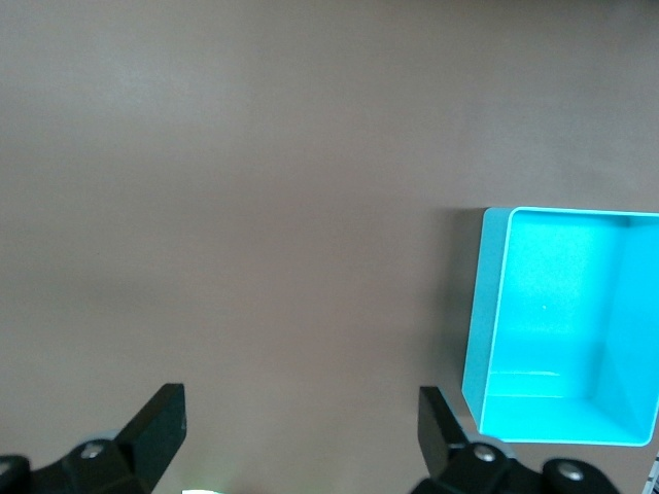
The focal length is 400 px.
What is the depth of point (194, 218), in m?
0.567
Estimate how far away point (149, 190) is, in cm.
55.8
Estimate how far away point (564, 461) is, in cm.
9.9
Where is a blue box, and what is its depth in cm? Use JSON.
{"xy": [561, 367], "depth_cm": 63.0}
